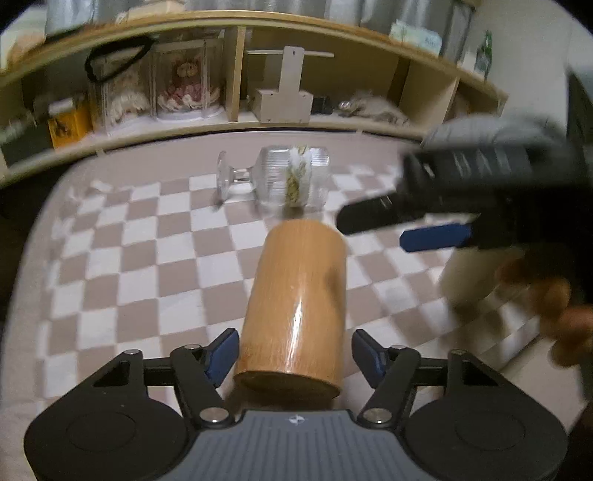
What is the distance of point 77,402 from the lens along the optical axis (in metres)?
0.05

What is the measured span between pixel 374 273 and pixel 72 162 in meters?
0.72

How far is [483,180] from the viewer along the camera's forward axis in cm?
7.9

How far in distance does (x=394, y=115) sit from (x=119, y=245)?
2.816ft

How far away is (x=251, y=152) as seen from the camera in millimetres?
510

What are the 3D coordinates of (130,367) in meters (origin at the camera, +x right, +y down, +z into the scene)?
(-0.057, 0.033, 0.078)

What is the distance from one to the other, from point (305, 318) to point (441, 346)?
0.518ft

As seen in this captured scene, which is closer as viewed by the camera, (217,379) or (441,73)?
(217,379)

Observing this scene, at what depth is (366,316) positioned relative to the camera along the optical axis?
0.24 meters

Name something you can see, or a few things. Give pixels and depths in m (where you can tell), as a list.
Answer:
- low wooden shelf (237, 74): 0.494 m
- clear footed glass cup (281, 177)
- tan wooden-look cup (296, 303): 0.161 m
- checkered cloth (148, 241): 0.262 m

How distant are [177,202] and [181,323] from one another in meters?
0.17

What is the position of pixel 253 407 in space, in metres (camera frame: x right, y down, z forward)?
(-0.030, 0.096, 0.175)

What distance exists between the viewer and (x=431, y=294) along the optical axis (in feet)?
0.89

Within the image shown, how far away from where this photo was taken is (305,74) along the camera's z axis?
741mm

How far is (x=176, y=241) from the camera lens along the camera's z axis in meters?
0.27

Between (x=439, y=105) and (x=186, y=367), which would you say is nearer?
(x=186, y=367)

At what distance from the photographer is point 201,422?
0.06m

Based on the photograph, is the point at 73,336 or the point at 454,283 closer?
the point at 73,336
